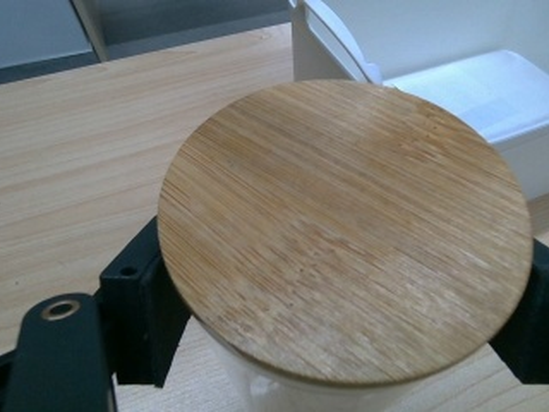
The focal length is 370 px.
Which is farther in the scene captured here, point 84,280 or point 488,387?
point 84,280

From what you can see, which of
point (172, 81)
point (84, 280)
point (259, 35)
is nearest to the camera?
point (84, 280)

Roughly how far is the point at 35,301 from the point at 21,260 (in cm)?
3.4

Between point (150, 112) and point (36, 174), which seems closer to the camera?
point (36, 174)

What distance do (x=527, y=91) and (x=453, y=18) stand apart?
0.093m

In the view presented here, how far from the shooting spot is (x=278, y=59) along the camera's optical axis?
14.25 inches

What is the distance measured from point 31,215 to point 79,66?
1.336 meters

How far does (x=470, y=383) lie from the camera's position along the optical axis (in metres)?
0.191

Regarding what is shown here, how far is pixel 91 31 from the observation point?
50.89 inches

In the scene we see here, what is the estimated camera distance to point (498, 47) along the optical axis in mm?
360

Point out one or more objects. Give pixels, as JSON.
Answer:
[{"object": "round bamboo lid", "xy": [347, 224]}, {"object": "white jar", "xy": [261, 387]}]

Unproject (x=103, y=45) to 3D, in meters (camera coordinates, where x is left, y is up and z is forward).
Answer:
(0.646, 0.608, 1.415)

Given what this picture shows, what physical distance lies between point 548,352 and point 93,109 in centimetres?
34.7

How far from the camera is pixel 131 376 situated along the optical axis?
0.073 m

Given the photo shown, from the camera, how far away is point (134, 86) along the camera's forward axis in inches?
13.44

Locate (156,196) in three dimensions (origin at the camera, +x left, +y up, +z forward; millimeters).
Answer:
(83, 7, 266)

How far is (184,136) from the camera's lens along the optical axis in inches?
11.86

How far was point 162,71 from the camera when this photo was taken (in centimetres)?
35.4
